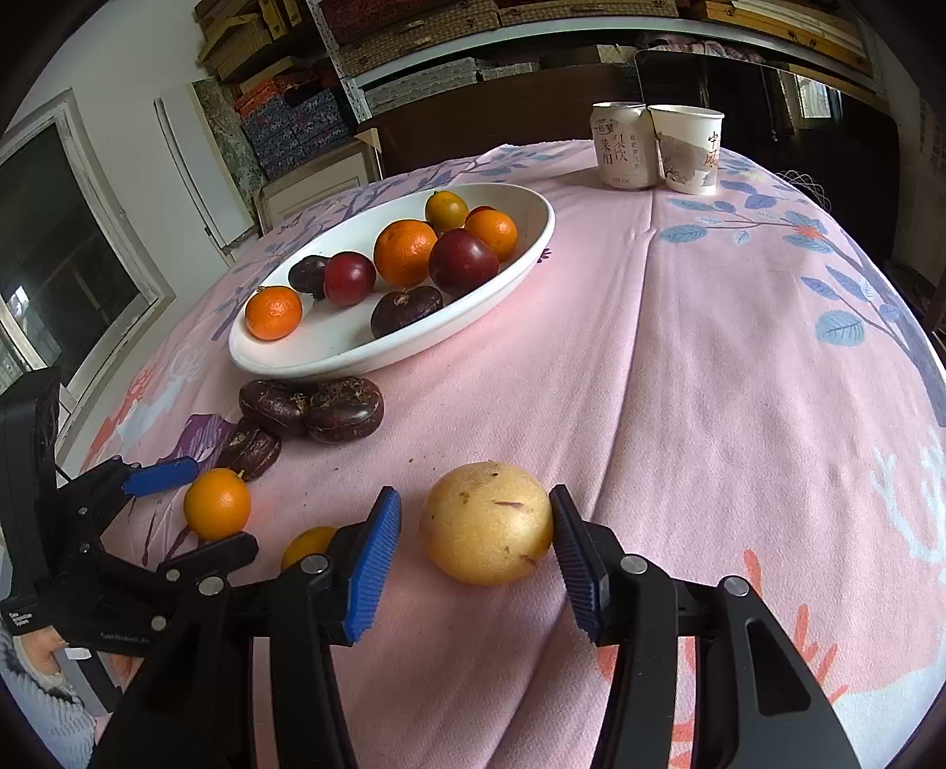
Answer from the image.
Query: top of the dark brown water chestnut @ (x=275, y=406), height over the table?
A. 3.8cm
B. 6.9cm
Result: A.
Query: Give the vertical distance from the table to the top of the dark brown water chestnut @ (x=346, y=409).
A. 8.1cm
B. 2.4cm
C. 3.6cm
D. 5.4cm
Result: B.
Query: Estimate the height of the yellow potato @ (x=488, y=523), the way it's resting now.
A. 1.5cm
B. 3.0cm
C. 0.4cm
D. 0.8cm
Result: B.
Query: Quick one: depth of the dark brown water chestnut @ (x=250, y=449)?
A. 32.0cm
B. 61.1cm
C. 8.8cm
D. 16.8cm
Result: D.
